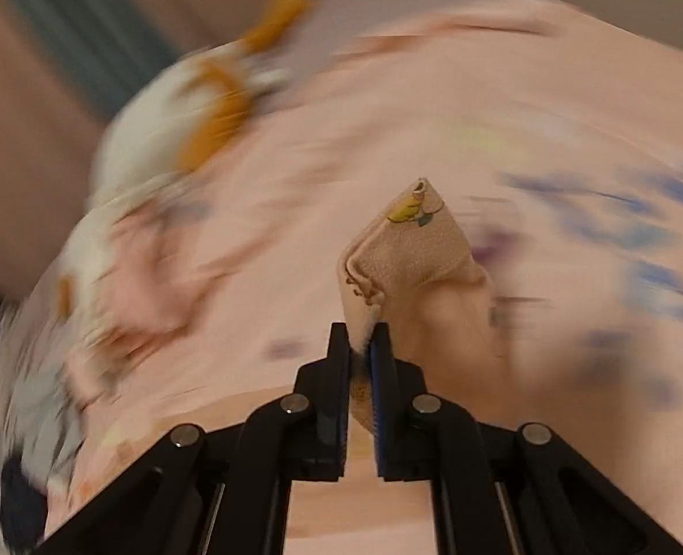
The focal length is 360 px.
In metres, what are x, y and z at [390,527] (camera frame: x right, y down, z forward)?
(0.030, 0.172, 0.196)

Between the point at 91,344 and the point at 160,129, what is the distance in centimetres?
43.0

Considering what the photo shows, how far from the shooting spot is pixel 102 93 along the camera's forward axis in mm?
866

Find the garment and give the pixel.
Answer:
[411,243]

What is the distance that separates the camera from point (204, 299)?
457mm

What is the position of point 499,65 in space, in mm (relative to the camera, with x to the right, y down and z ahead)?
(190, -252, 339)

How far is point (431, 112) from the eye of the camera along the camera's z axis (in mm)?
365

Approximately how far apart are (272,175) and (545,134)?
1.074 feet

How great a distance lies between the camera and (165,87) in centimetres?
59.6

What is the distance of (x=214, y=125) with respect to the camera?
1.848ft

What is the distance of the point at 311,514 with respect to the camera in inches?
9.06

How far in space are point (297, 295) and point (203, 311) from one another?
170 mm

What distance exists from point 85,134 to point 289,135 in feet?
3.30

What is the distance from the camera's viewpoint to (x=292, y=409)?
0.269 ft

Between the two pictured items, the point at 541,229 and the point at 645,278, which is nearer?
the point at 645,278

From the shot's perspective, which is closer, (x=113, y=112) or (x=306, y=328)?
(x=306, y=328)

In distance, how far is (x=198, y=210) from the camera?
0.48m

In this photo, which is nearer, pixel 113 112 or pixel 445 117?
pixel 445 117
